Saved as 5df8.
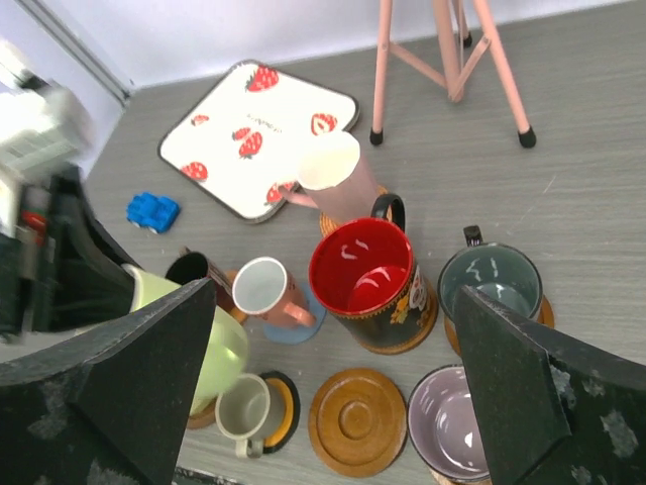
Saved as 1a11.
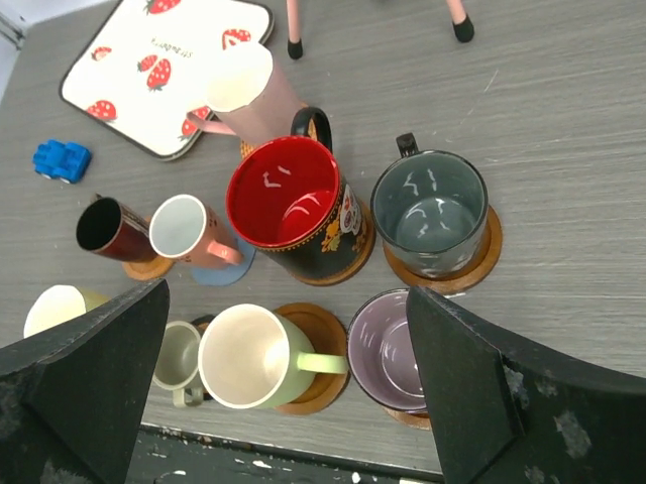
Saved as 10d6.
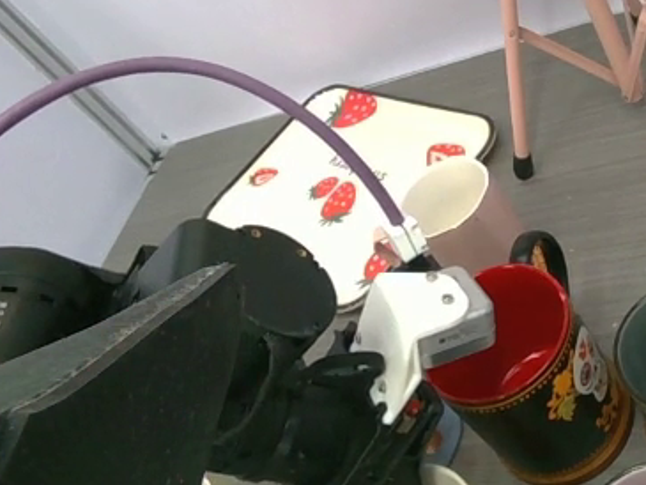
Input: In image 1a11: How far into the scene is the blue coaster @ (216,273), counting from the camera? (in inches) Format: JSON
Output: {"estimate_in": 19.8}
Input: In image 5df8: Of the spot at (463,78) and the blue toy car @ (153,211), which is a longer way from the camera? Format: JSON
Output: {"estimate": "blue toy car @ (153,211)"}
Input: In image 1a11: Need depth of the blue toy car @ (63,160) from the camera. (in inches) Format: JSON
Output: {"estimate_in": 25.1}
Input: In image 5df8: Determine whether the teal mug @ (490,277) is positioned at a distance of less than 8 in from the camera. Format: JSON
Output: {"estimate": false}
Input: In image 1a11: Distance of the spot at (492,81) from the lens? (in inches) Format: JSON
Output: {"estimate_in": 18.7}
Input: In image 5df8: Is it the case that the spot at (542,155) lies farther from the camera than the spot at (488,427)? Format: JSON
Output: {"estimate": true}
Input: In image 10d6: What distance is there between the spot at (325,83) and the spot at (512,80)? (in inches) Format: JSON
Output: {"estimate_in": 17.6}
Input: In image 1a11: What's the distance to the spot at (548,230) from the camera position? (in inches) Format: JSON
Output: {"estimate_in": 16.1}
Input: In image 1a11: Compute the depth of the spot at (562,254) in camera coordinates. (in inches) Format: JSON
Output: {"estimate_in": 15.7}
